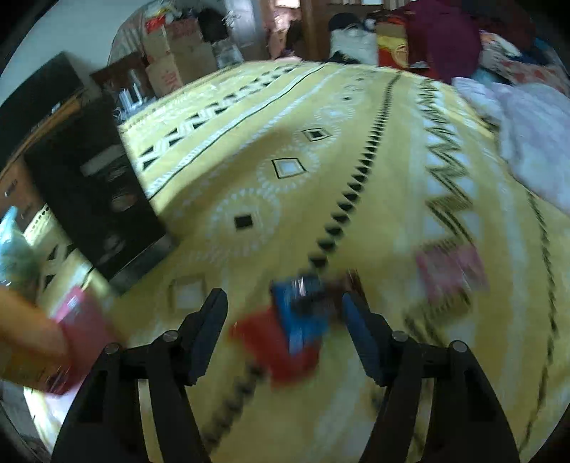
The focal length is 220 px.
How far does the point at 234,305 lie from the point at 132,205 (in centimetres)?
14.0

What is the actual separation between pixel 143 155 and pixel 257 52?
234.5cm

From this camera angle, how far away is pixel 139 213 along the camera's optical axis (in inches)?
7.38

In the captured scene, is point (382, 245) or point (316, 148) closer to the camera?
point (382, 245)

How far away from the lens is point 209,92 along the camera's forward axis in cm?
57.9

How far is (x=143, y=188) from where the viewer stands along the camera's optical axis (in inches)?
7.08

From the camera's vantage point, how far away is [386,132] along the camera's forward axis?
1.081ft

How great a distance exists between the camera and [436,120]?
36.3 centimetres

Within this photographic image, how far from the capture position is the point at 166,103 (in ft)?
1.948

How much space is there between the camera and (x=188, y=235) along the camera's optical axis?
0.781 feet

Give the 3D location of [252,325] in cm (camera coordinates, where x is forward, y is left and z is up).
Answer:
(17.2, 2.7, -7.3)

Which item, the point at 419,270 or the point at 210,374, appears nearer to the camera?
the point at 210,374

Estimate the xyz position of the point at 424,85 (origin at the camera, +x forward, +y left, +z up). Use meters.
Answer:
(0.529, -0.505, 0.556)

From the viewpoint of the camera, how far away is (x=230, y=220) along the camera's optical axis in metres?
0.243

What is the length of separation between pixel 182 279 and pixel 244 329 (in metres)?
0.085

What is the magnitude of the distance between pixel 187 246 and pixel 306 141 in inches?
9.41

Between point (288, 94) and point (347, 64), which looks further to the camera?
point (347, 64)

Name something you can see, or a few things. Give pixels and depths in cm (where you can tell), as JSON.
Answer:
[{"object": "black box", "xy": [93, 192]}, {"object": "pink packet", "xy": [452, 271], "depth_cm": 17.3}, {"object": "red packet", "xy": [281, 346], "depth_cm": 16.0}, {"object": "blurred blue packet", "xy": [303, 313], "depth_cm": 16.0}]
